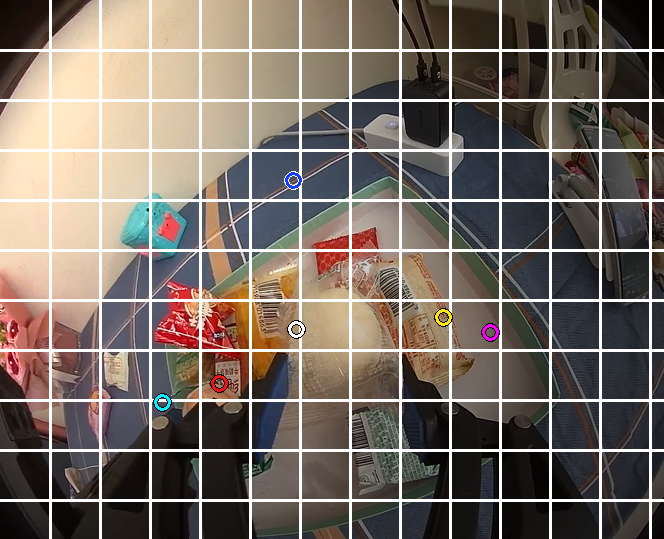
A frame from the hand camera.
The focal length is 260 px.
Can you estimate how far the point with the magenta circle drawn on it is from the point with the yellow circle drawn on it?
Roughly 5.7 cm.
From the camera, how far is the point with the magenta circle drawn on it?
Roughly 16.7 cm.
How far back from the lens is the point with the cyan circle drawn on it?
Roughly 24.4 cm.
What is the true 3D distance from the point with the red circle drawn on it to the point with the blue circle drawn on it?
Roughly 25.0 cm.
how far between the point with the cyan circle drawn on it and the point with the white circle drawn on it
Roughly 27.2 cm.
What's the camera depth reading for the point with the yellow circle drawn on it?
Roughly 14.6 cm.
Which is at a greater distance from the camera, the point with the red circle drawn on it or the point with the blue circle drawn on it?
The point with the blue circle drawn on it.
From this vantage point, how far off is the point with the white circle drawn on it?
Roughly 10.9 cm.
